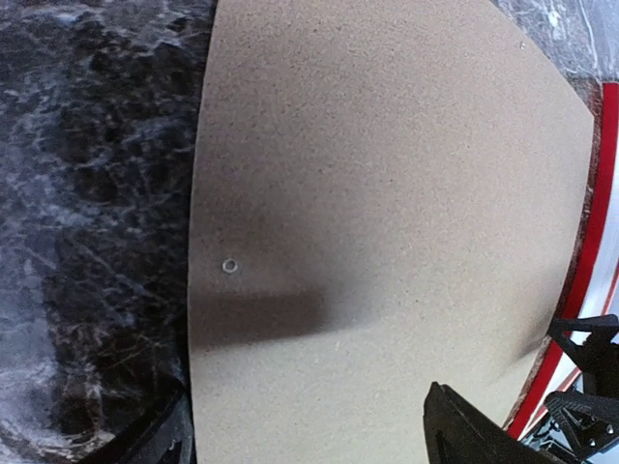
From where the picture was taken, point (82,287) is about 7.2 centimetres away.
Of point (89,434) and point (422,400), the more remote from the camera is point (422,400).
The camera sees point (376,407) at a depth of 13.8 centimetres.
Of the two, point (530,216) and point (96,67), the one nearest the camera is point (96,67).
